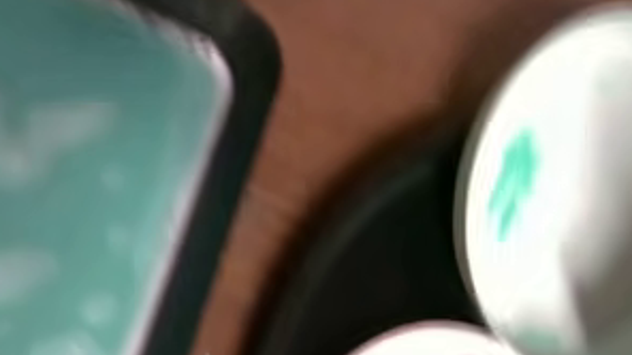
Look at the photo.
**The point at x=317, y=202 is how far from the camera?
Options: 623 mm | 182 mm | 99 mm | 337 mm**
337 mm

**Tell me the distance between the camera and the point at x=381, y=103.
Options: 364 mm | 248 mm | 535 mm**
364 mm

**how far away is the point at x=526, y=197 from the camera in this shot
Options: 687 mm | 202 mm | 372 mm**
372 mm

**Work out how far the point at x=590, y=328 is from the camera's viewpoint.
Options: 603 mm | 394 mm**
394 mm

**How far is the point at x=526, y=197 located from the point at x=361, y=22?
Options: 416 mm | 120 mm | 773 mm | 223 mm**
120 mm

**How far from the camera would you say the point at x=573, y=234 is?
Options: 557 mm | 392 mm**
392 mm

